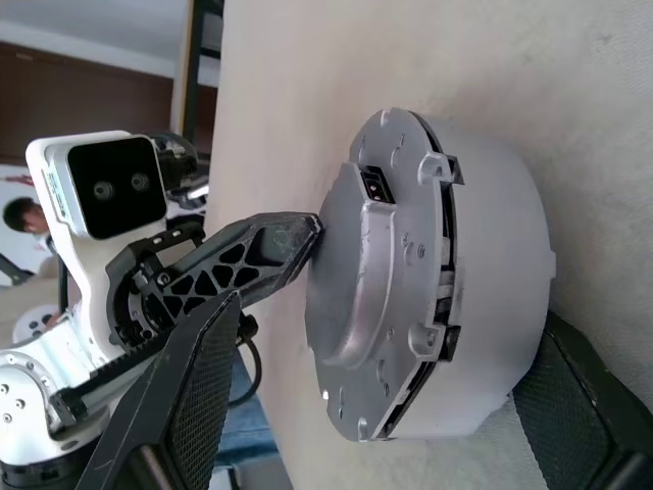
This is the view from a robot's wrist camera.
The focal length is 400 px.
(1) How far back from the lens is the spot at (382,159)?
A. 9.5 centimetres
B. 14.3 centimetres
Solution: A. 9.5 centimetres
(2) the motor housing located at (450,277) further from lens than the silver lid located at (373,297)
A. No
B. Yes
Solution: A. No
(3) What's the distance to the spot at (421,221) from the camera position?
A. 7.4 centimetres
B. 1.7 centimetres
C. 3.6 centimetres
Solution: A. 7.4 centimetres
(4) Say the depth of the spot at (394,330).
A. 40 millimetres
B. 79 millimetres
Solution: B. 79 millimetres
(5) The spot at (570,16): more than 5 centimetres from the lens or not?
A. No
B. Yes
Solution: B. Yes
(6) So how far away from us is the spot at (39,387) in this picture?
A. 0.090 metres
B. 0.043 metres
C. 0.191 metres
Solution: C. 0.191 metres
